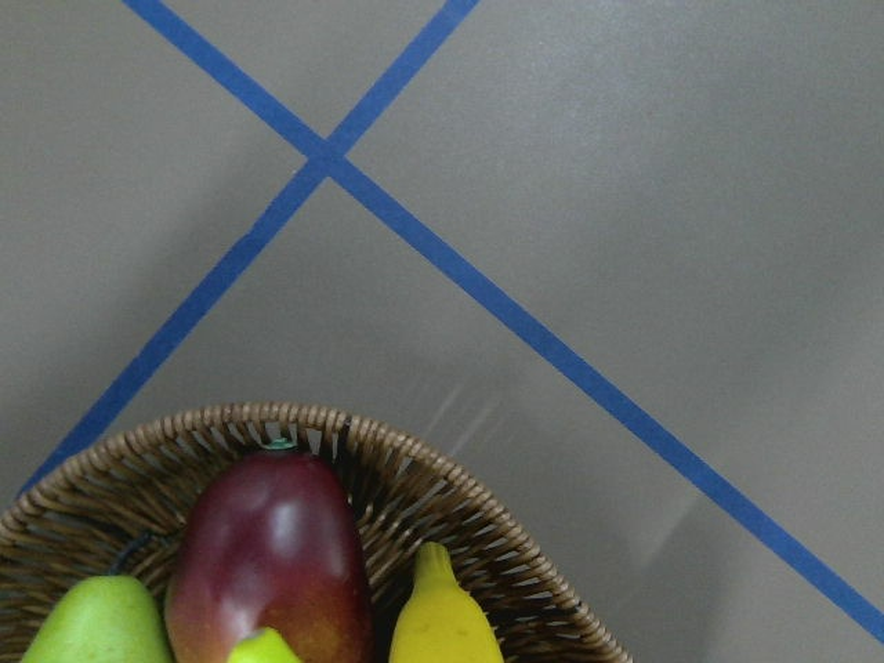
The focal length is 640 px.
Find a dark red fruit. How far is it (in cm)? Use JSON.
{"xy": [278, 546], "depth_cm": 20.0}
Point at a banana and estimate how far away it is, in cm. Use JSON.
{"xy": [442, 623], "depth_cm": 18.9}
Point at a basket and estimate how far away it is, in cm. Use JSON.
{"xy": [456, 504], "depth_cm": 22.9}
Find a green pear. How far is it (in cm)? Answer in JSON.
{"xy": [97, 623], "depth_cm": 20.3}
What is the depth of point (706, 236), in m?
0.269
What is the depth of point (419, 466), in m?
0.225
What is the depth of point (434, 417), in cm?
26.3
